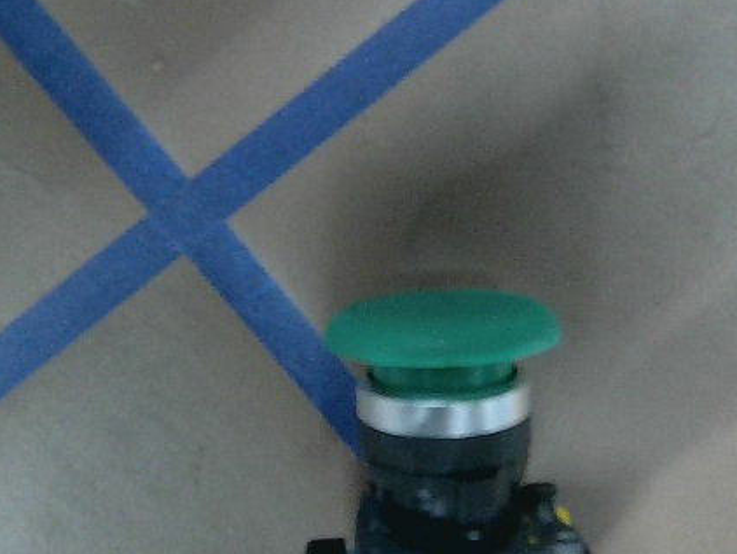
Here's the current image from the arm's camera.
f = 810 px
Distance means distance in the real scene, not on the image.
Question: How far is it from the spot at x=414, y=196 over to the spot at x=512, y=41?
Answer: Approximately 1.4 inches

Question: Estimate the true distance between the spot at x=247, y=145 and the spot at x=718, y=423.
Answer: Approximately 4.4 inches

Question: Please compute the straight-line distance between the spot at x=156, y=530 and the spot at x=222, y=126.
Answer: Approximately 3.2 inches

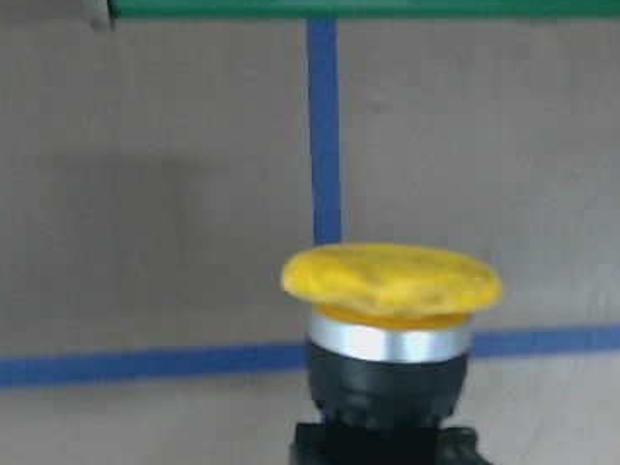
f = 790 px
Question: How far is it from the spot at x=528, y=327 over to the spot at x=452, y=62?
Answer: Approximately 3.9 inches

Question: Estimate the true distance between the spot at x=503, y=171 and the spot at x=157, y=235.
Answer: Approximately 4.8 inches

Question: Please compute the straight-line distance between the spot at x=370, y=143 and the spot at x=361, y=348.
Answer: Approximately 5.5 inches

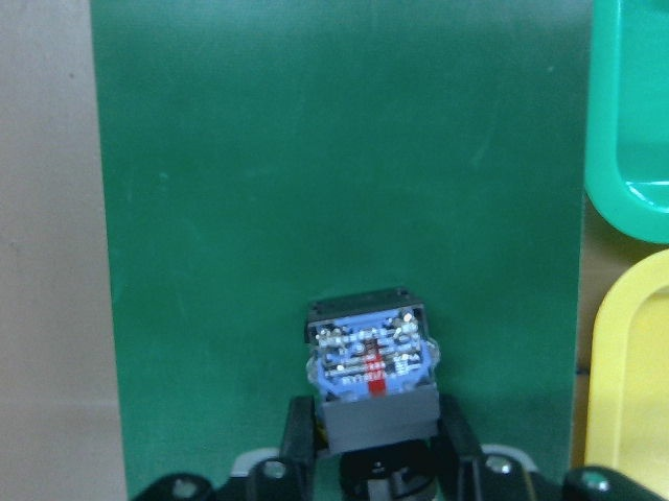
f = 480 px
Question: How far is it from the spot at x=243, y=351 over to the spot at x=185, y=239?
Answer: Approximately 1.6 inches

Question: Estimate the true distance between the spot at x=158, y=235 and the spot at x=648, y=344.
Answer: Approximately 8.7 inches

Question: Please compute the straight-line distance between the spot at x=399, y=424 and the spot at x=539, y=157.
Answer: Approximately 3.5 inches

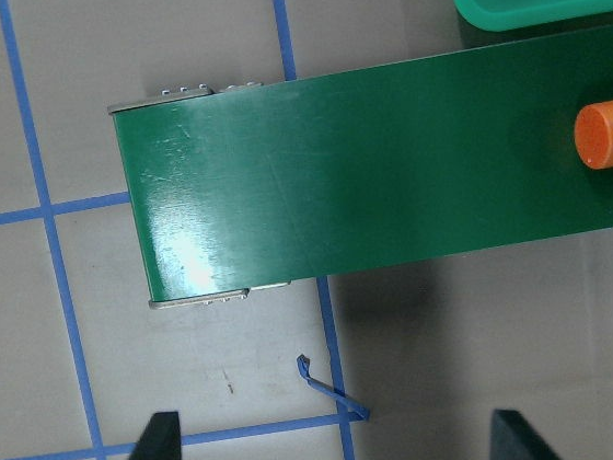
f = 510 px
Question: How far is it from the spot at x=9, y=136 over to the spot at x=80, y=367?
Answer: Approximately 8.8 inches

Question: Estimate the true distance between the spot at x=507, y=318 and the spot at x=298, y=167.
Answer: Approximately 9.7 inches

Question: Please compute the straight-line distance between the spot at x=459, y=320 and the spot at x=258, y=242.
Answer: Approximately 8.2 inches

